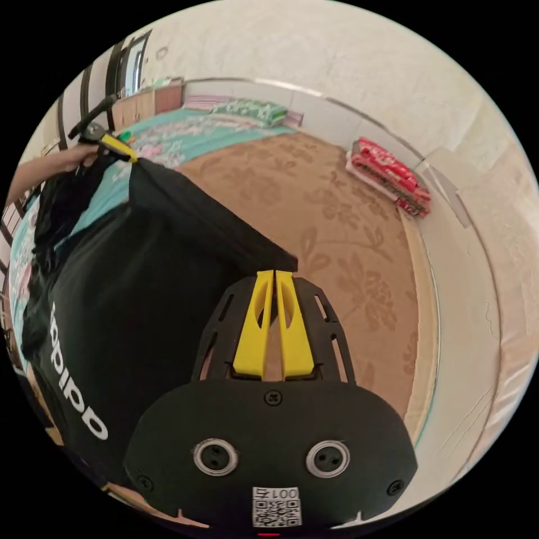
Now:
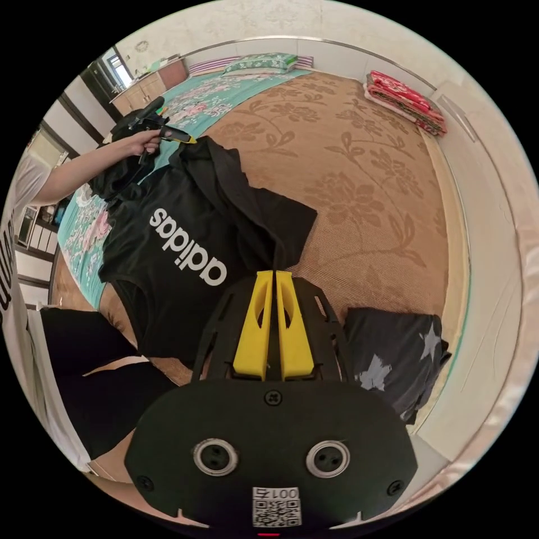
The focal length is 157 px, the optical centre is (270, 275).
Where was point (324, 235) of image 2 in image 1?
hidden
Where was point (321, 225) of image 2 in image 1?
hidden
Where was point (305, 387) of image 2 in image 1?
on the gripper
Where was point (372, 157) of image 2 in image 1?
[339, 271]
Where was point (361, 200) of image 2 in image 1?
hidden
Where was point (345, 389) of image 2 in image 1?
on the gripper
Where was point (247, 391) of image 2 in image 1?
on the gripper
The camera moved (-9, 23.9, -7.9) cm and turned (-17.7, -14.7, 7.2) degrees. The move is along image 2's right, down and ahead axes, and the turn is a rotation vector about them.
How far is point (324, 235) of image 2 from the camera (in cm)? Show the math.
Match in image 1: hidden, so can't triangulate
Depth ≈ 32.5 cm
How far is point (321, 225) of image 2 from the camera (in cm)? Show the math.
Match in image 1: hidden, so can't triangulate
Depth ≈ 32.9 cm
